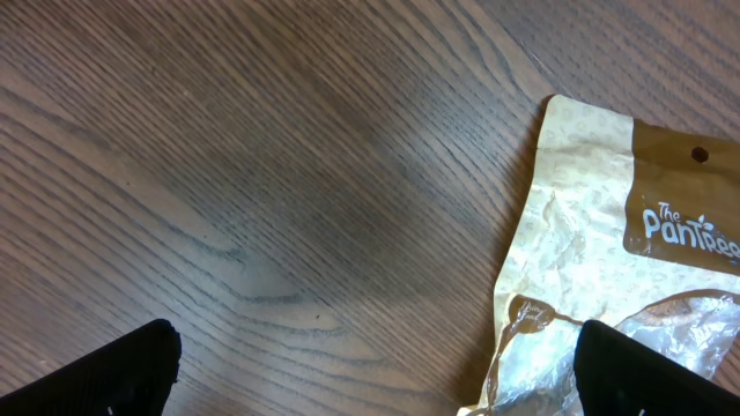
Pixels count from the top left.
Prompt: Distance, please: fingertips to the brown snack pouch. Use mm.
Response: 170 millimeters.

